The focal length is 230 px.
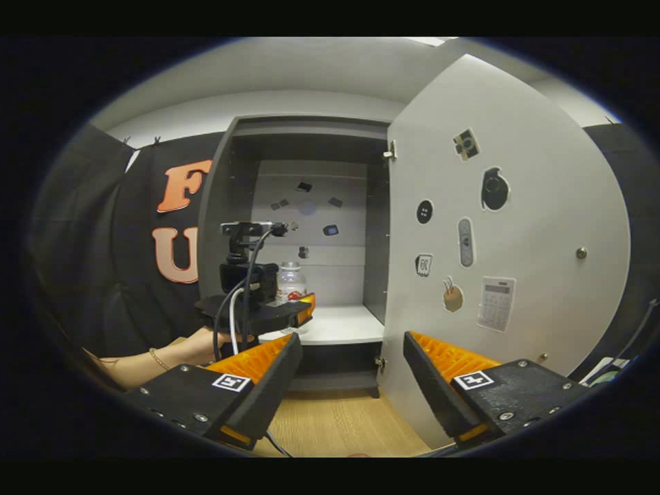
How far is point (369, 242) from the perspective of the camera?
69.5 centimetres

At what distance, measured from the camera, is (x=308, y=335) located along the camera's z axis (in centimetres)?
47.5

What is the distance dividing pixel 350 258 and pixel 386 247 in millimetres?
279

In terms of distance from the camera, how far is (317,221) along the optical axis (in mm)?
763

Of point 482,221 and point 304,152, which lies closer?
point 482,221

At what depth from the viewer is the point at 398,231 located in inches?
16.02

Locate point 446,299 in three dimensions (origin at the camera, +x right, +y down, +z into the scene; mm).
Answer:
(140, 71, 230)

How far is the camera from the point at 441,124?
232 millimetres

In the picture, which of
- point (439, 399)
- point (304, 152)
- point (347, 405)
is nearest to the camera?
point (439, 399)

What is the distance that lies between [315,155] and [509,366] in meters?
0.788

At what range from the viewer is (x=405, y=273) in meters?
0.364

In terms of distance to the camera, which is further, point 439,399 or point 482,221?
point 482,221

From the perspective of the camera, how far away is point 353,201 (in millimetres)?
783

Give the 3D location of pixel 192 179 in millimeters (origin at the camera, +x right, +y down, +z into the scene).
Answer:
(-673, -370, 857)

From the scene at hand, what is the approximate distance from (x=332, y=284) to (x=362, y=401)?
0.456 meters

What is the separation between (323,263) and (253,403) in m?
0.689

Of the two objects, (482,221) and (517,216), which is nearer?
(517,216)

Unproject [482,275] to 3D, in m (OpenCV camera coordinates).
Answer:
(0.146, 0.030, 0.172)

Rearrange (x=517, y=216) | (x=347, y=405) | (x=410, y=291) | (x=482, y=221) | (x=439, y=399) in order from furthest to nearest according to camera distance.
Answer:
(x=347, y=405) → (x=410, y=291) → (x=482, y=221) → (x=517, y=216) → (x=439, y=399)

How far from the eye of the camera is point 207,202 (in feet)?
1.227

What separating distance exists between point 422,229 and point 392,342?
0.271m

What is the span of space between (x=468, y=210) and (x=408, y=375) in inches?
13.01

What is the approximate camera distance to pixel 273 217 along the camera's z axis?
743mm
